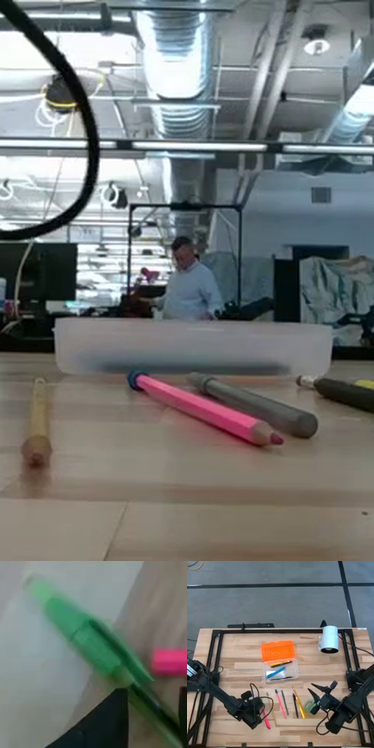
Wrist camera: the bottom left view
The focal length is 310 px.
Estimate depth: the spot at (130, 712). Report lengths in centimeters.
11.6
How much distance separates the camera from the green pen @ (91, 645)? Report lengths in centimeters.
11.5
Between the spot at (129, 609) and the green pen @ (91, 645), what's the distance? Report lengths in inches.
0.8
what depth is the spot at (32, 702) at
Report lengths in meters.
0.123
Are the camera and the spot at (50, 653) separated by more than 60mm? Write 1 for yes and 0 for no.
1
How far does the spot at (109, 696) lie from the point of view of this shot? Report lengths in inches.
3.8
